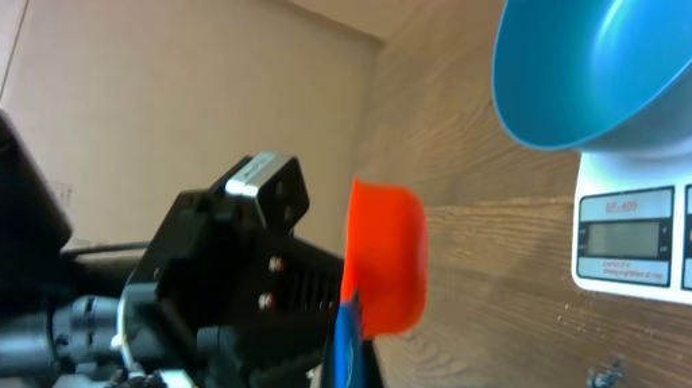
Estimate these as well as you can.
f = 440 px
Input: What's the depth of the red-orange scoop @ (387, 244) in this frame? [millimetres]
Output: 146 millimetres
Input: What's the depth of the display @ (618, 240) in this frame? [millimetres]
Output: 270 millimetres
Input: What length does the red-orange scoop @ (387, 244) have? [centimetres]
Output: 5.4 centimetres
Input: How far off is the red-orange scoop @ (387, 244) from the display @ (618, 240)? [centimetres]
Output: 19.1 centimetres
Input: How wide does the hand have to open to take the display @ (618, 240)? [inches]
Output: 0.8 inches
